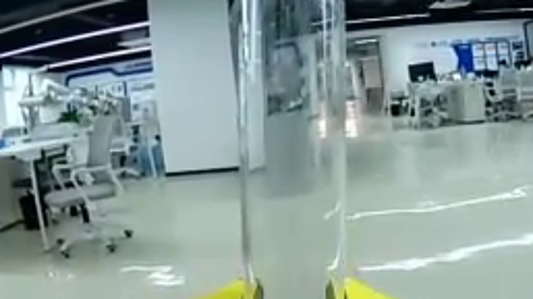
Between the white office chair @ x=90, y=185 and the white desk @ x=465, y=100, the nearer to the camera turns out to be the white office chair.
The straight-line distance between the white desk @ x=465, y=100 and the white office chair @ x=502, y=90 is 0.58 m.
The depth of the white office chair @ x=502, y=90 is 5.70 m.
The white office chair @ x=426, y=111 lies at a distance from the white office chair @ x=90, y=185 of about 4.40 m.
